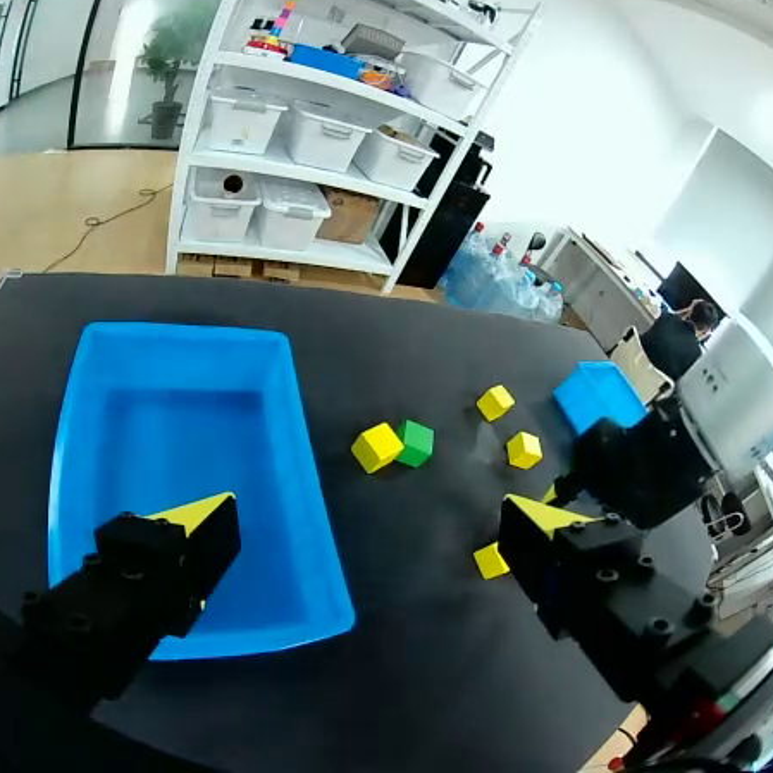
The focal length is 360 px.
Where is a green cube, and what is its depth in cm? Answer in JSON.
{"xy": [417, 438], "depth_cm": 33.5}
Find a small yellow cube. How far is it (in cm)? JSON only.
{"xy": [525, 450], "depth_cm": 38.2}
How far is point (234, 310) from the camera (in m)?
0.382
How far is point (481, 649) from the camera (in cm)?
23.3
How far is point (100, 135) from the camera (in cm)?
177.5
